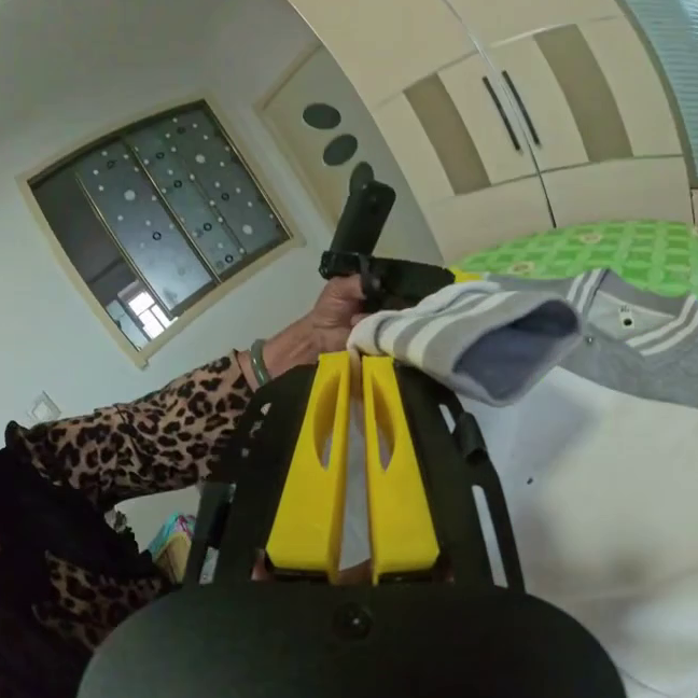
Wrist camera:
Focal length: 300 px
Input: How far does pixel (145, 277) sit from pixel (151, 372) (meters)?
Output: Approx. 0.61 meters.
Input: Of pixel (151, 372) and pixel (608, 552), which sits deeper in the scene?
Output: Pixel (151, 372).
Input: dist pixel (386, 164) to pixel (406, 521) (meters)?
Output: Approx. 2.02 meters.
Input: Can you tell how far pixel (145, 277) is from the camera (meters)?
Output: Approx. 1.68 meters.
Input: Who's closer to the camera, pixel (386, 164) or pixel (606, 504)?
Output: Pixel (606, 504).
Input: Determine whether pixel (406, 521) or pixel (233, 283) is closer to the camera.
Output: Pixel (406, 521).
